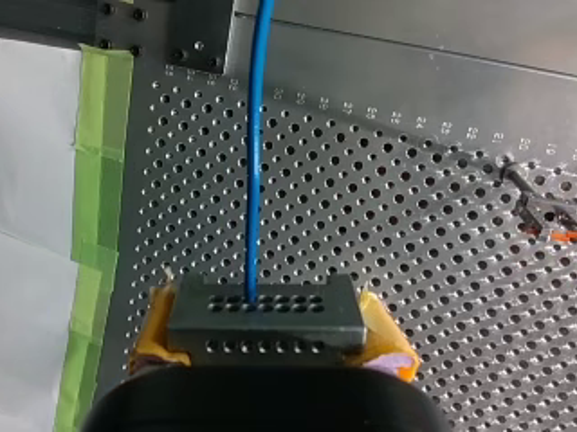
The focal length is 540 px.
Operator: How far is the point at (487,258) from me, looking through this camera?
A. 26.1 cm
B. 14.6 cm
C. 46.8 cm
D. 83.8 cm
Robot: C. 46.8 cm
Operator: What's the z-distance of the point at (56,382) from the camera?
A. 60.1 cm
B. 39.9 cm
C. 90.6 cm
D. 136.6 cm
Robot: A. 60.1 cm
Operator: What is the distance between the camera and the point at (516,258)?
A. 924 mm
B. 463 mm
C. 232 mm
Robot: B. 463 mm
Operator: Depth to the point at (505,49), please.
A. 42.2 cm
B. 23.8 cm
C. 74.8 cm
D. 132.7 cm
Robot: A. 42.2 cm
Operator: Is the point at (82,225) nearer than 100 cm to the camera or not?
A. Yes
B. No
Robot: A. Yes
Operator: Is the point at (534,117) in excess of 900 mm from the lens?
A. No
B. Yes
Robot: A. No
